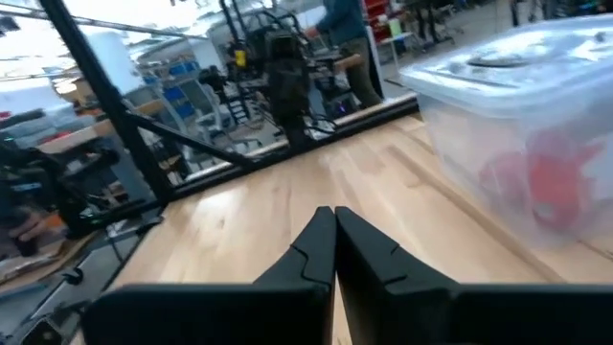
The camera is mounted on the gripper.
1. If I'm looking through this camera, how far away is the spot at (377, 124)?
It's roughly 753 mm from the lens.
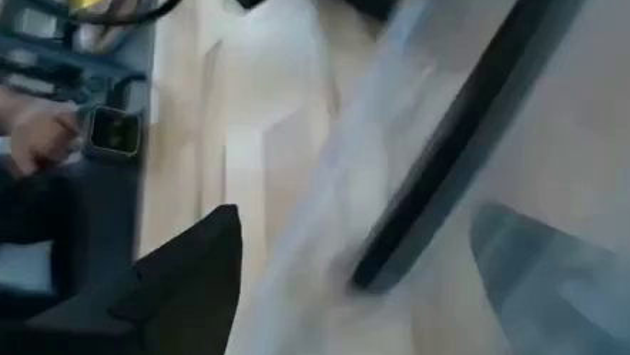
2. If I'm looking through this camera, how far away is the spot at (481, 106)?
It's roughly 181 mm from the lens.
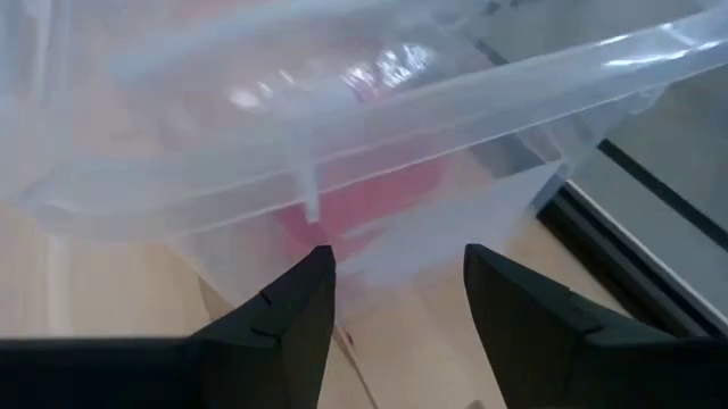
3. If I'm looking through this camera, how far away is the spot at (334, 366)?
It's roughly 184 mm from the lens.
